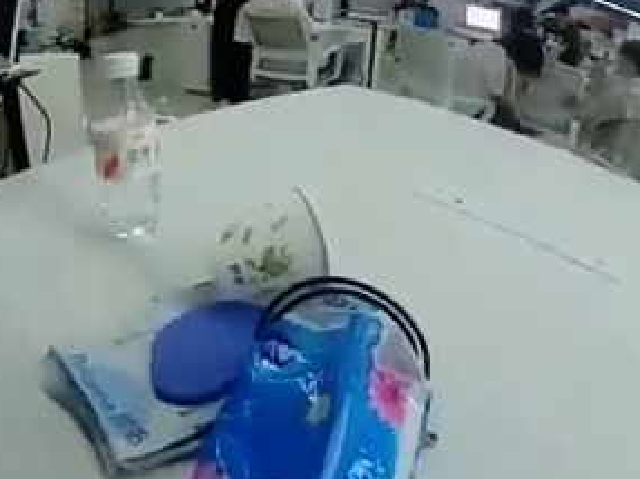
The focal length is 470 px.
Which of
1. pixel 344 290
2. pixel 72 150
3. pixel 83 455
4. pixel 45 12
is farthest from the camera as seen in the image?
pixel 45 12

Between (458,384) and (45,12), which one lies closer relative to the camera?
(458,384)

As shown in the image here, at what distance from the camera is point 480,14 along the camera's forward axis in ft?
9.487

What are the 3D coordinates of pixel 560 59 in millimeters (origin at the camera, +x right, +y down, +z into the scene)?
(1473, -1143, 2459)

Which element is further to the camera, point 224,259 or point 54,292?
point 54,292

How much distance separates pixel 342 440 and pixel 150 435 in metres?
0.112

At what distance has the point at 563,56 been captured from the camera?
8.051 ft

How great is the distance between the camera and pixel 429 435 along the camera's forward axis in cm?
26.7

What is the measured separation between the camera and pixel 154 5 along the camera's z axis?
469.1 cm

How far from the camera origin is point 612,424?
0.291m

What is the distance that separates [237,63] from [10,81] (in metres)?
3.085

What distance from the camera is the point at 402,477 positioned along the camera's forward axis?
212mm

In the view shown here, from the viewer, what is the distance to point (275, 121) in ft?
2.751

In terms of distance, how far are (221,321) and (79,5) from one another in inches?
223.97

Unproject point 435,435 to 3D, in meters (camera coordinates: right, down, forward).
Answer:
(0.075, 0.119, 0.269)

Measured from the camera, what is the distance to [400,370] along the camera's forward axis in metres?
0.252

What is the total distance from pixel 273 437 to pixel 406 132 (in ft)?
2.462
